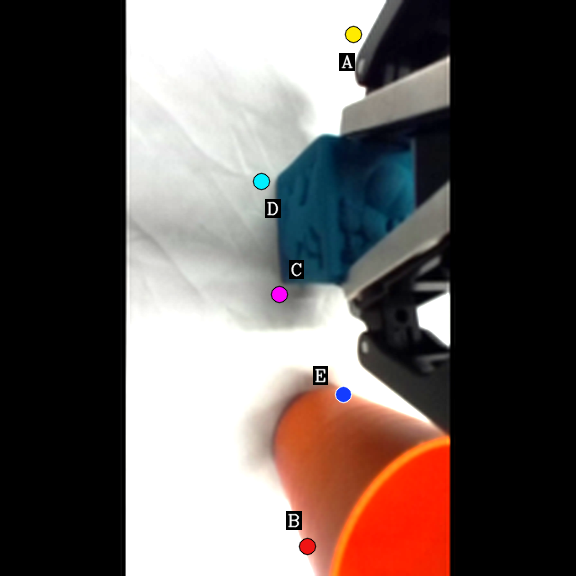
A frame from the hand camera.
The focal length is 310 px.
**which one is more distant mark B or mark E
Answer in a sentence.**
Of mark B and mark E, the one with the larger depth is mark E.

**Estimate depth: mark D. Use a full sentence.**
The distance from the camera to mark D comes out to 0.155 metres.

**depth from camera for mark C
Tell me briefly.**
Measured from the camera, mark C is 0.161 metres away.

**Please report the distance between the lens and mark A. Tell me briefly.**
From the lens, mark A is about 0.168 metres away.

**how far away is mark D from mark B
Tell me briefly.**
From mark B to mark D it is 0.150 metres.

